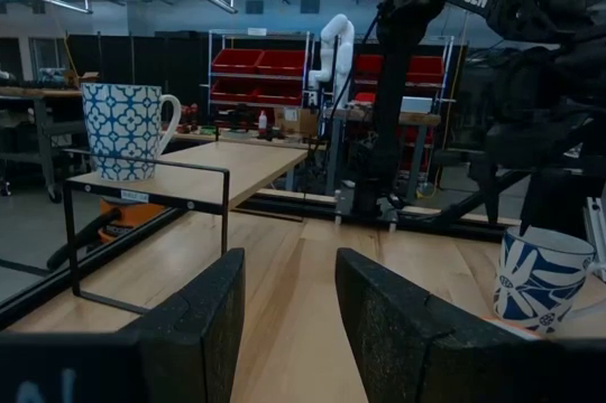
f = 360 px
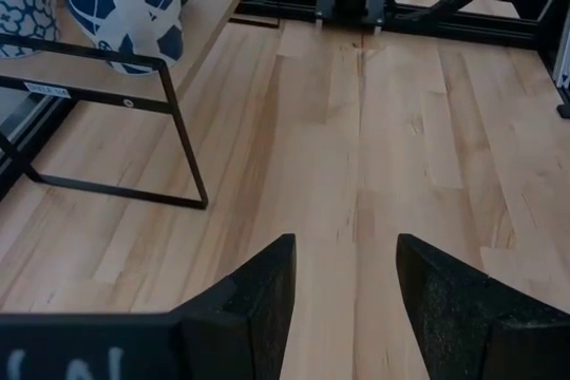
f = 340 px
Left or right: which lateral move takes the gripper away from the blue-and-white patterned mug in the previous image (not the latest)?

Left

